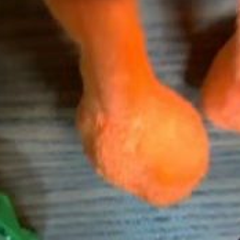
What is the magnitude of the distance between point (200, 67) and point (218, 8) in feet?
0.048

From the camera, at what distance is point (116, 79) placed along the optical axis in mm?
81

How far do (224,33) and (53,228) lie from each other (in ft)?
0.227

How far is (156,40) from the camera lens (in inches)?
4.54

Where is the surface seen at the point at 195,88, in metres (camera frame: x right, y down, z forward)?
(0.018, -0.008, 0.121)

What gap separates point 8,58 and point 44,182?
0.119 feet

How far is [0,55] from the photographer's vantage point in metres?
0.110

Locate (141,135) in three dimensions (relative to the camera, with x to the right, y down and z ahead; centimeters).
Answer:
(0.4, 0.3, 9.0)

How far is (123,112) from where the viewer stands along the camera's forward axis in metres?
0.087

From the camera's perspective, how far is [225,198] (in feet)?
0.439

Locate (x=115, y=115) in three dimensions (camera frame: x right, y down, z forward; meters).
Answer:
(-0.001, -0.001, 0.088)

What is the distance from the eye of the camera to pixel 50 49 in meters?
0.111

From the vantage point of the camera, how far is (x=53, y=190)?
125 millimetres

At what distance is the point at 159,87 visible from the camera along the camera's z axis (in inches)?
3.65

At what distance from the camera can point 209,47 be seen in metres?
0.118
